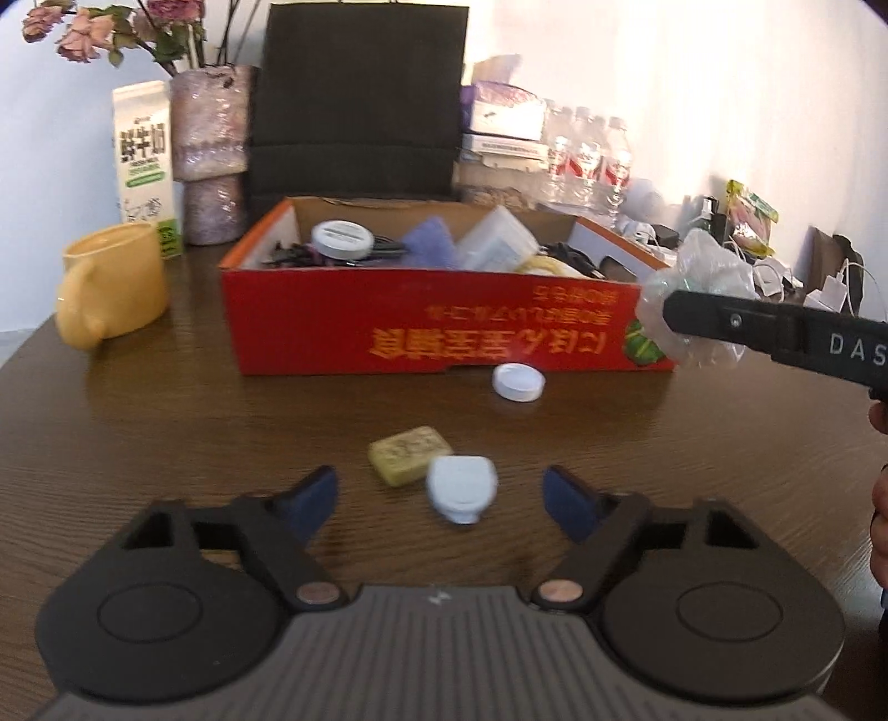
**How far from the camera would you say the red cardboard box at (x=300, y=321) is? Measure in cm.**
That's 22.5 cm.

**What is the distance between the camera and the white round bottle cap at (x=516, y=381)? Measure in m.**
0.250 m from the camera.

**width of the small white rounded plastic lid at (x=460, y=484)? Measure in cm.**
About 2.9 cm across.

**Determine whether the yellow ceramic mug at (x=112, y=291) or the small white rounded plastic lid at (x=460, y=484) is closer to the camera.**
The small white rounded plastic lid, by the look of it.

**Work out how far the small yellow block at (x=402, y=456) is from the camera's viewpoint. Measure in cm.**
Its depth is about 18.4 cm.

